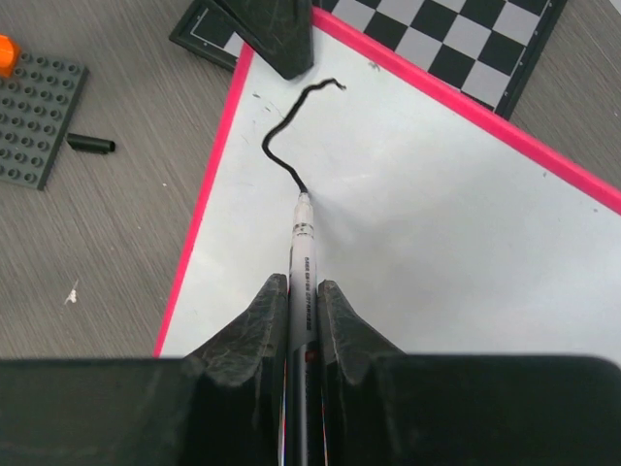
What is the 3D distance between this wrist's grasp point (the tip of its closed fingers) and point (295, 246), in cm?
1.7

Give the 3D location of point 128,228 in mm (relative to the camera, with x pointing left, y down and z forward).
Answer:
(166, -4, 382)

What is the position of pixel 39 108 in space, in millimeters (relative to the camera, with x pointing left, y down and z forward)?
(255, -117, 393)

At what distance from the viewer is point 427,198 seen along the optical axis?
0.551 feet

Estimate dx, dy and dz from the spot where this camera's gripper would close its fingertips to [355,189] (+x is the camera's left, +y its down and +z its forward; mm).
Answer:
(-22, -38, 29)

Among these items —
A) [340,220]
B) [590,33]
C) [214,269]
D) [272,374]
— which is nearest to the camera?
[272,374]

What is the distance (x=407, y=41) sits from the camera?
0.397 m

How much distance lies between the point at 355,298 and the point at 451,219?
2.54 inches

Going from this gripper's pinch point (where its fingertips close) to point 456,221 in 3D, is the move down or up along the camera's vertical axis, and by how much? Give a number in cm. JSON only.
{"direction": "up", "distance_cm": 2.4}

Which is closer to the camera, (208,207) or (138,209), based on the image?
(208,207)

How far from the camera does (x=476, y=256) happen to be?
170 millimetres

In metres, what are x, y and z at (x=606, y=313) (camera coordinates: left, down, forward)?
(-0.113, 0.030, 0.157)

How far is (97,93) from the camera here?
40.7 cm

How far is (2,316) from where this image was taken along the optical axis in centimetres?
36.6

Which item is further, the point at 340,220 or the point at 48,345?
the point at 48,345

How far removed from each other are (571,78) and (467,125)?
1.160 feet

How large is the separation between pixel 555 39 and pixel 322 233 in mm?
384

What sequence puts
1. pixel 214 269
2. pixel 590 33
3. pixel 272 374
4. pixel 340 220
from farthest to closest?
pixel 590 33 → pixel 214 269 → pixel 340 220 → pixel 272 374

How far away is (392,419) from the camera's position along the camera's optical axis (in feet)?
0.111

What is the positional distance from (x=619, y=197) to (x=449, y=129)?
2.38 inches

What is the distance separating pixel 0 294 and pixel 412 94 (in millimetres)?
396

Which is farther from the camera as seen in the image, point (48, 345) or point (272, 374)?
point (48, 345)

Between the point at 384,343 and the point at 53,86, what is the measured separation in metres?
0.435

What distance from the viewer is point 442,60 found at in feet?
1.291

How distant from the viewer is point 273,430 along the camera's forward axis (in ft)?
0.275

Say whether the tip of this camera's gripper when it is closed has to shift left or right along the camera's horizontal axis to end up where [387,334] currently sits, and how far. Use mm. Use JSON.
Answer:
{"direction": "right", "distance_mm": 41}

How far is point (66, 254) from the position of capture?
1.236 feet
